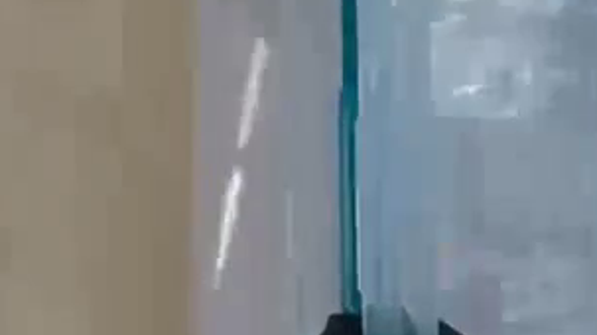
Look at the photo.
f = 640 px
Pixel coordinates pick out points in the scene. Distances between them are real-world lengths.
distance from pixel (194, 302) to pixel (69, 4)	14.9 cm.
Euclidean pixel (186, 203)–pixel (132, 83)	6.2 cm.
pixel (194, 302) depth estimate	25.0 cm.
measured depth of pixel (69, 219)	25.4 cm.
